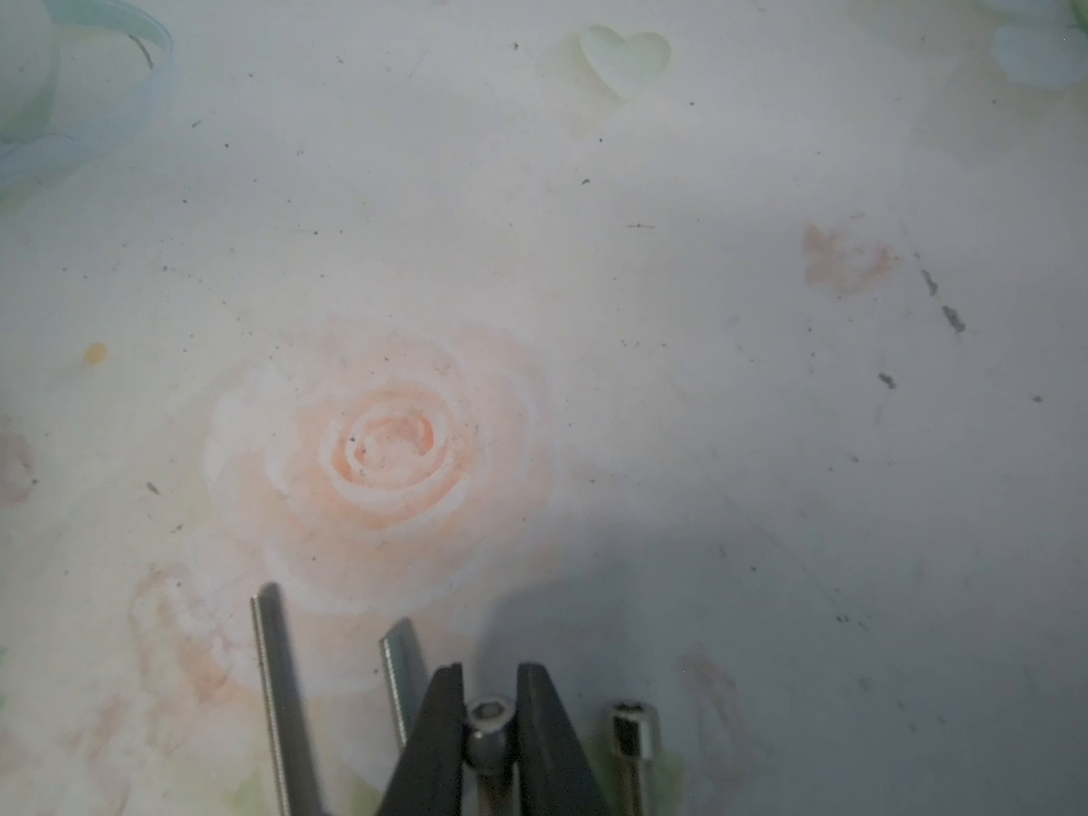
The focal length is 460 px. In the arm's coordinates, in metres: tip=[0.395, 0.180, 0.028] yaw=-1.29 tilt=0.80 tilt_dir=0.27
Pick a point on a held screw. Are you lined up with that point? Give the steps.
Held screw: at (487, 728)
Spot straight below the gripper: (481, 684)
Error right in the picture ≈ 0.001 m
Error up in the picture ≈ -0.004 m
Picture right, in the arm's axes = (cos(yaw), sin(yaw)) = (cos(-1.29), sin(-1.29)) = (0.277, -0.961)
Picture up, in the arm's axes = (-sin(yaw), cos(yaw)) = (0.961, 0.277)
Move = error right × picture right + error up × picture up = 0.001 × (0.277, -0.961) + (-0.004) × (0.961, 0.277) = (-0.004, -0.002) m
Goal = tip + move = (0.395, 0.180) + (-0.004, -0.002) = (0.391, 0.178) m
Length of the move = √((-0.004)² + (-0.002)²) = 0.004 m
Lined up (within 0.02 m)? 0.004 < 0.02, so yes
